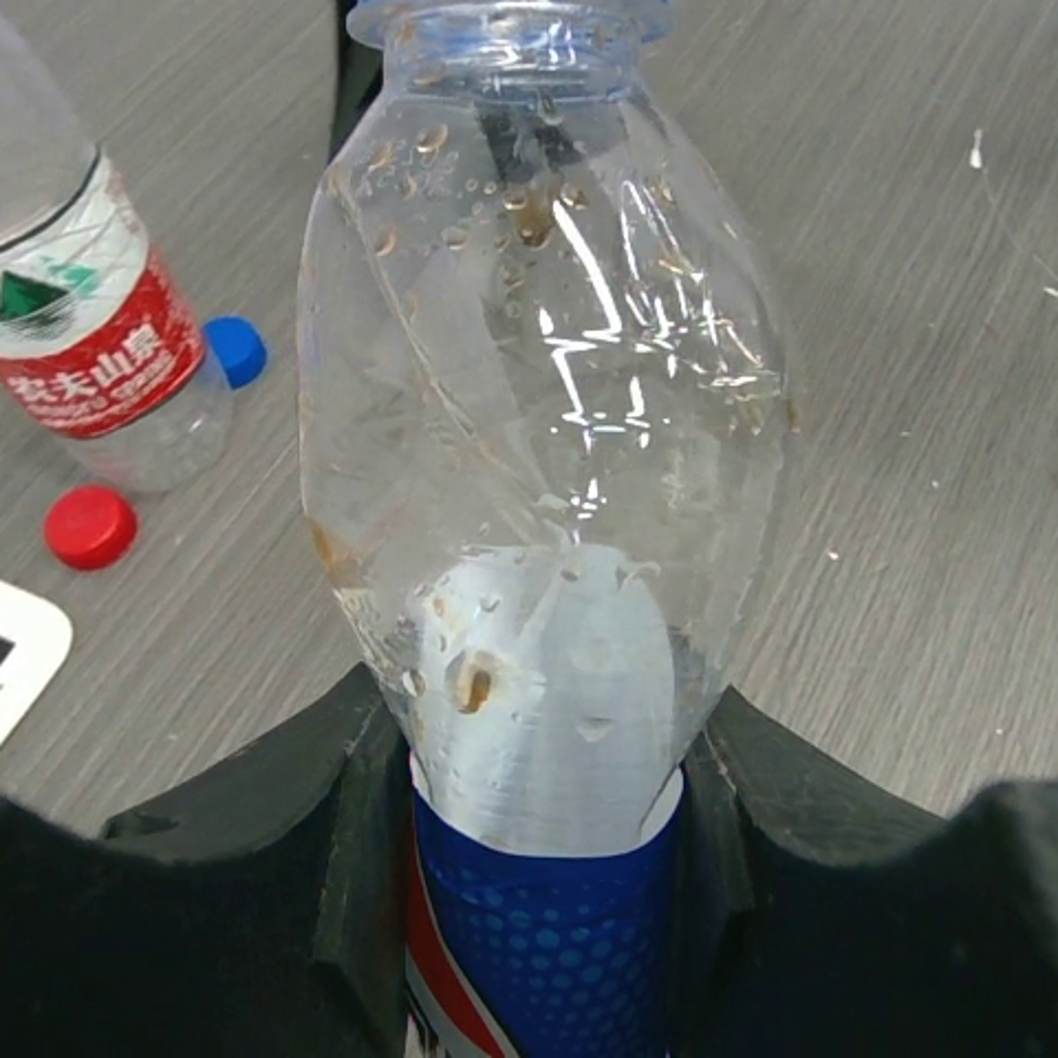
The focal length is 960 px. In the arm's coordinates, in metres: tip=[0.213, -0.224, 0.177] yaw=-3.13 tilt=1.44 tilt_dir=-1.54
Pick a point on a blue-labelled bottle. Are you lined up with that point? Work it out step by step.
Blue-labelled bottle: at (545, 441)
Spot straight below the gripper: (532, 648)
Offset right in the image ≈ 0.009 m
Offset up in the image ≈ -0.014 m, after correcting for the viewing angle (in raw pixels, the point is above the landing spot)
Image right, in the arm's axes = (cos(yaw), sin(yaw)) = (cos(-3.13), sin(-3.13)) = (-1.000, -0.012)
Image up, in the arm's axes = (-sin(yaw), cos(yaw)) = (0.012, -1.000)
Move = offset right * image right + offset up * image up = 0.009 * (-1.000, -0.012) + (-0.014) * (0.012, -1.000) = (-0.009, 0.014) m
Goal = tip + move = (0.213, -0.224) + (-0.009, 0.014) = (0.204, -0.210) m
Distance to move = sqrt((-0.009)^2 + 0.014^2) = 0.017 m
Lined up (within 0.02 m)? 0.017 < 0.02, so yes
